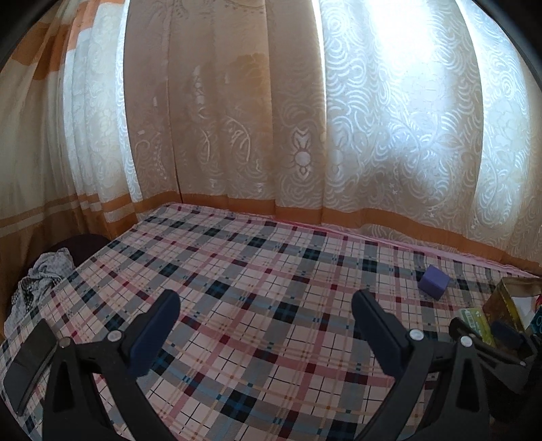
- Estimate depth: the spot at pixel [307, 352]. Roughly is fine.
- Somewhere near 16 cm.
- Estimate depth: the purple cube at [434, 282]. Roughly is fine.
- Somewhere near 19 cm.
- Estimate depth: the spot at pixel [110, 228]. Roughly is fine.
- Somewhere near 51 cm.
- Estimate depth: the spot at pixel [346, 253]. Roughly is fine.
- Somewhere near 28 cm.
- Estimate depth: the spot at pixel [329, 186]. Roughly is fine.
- Somewhere near 30 cm.
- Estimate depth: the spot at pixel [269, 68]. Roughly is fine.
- Somewhere near 23 cm.
